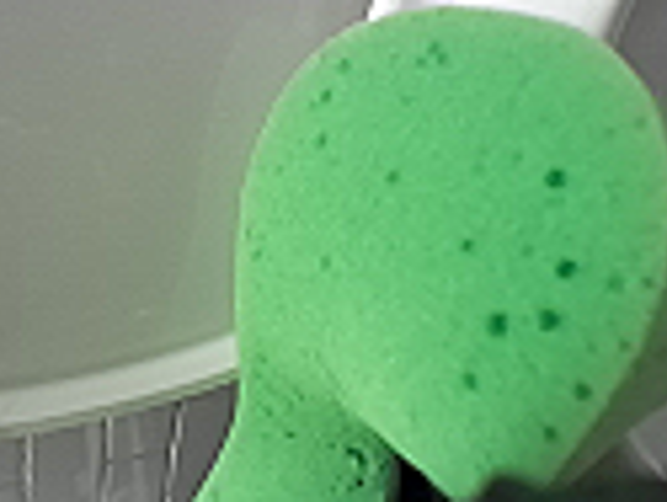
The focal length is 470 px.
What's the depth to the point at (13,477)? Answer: 0.51 m.
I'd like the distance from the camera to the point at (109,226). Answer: 0.18 m.
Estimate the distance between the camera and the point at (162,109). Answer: 0.17 m.
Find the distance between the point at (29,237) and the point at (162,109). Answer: 0.07 m.
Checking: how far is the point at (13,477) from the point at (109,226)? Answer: 0.49 m.
